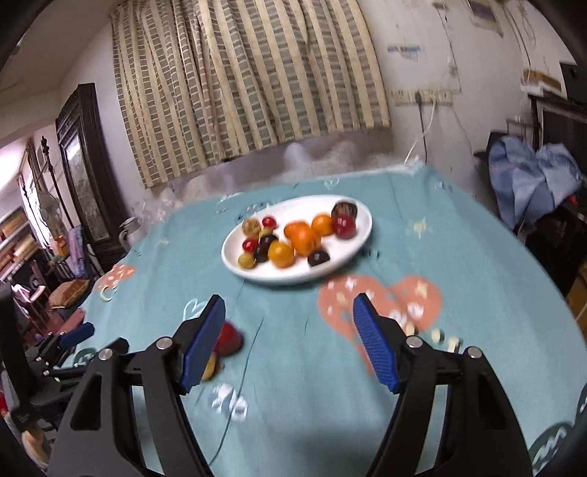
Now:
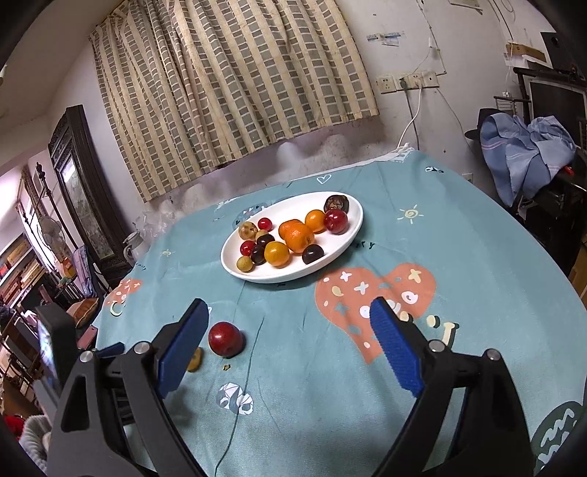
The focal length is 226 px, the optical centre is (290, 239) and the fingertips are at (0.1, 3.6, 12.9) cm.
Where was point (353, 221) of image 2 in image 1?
[361, 229]
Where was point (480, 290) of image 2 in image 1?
[484, 308]
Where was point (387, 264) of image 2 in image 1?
[394, 275]
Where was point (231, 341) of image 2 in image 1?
[228, 340]
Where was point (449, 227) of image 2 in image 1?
[457, 244]
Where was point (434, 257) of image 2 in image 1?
[442, 272]
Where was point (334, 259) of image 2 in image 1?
[340, 265]
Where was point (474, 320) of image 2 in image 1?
[477, 336]
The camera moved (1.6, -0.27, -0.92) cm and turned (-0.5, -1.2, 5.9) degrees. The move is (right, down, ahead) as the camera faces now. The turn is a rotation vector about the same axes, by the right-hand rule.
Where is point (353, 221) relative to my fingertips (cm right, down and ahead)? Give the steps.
Match in image 1: (361, 229)
Lens distortion: too large to triangulate
Estimated depth ≈ 35.9 cm
Right of the camera ≈ 10.2 cm
Down from the camera ≈ -2.9 cm
From the fingertips = (right, down, depth) - fingertips = (10.2, -2.9, 35.9) - (0.1, 3.6, 12.9) = (10.1, -6.5, 23.0) cm
Would closing now pinch that exact spot? no
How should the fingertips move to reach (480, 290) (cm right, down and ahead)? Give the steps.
Match in image 1: (484, 308)
Lens distortion: too large to triangulate
Estimated depth ≈ 17.0 cm
Right of the camera ≈ 19.8 cm
Down from the camera ≈ 5.3 cm
From the fingertips = (right, down, depth) - fingertips = (19.8, 5.3, 17.0) - (0.1, 3.6, 12.9) = (19.7, 1.7, 4.1) cm
Would closing now pinch that exact spot? no
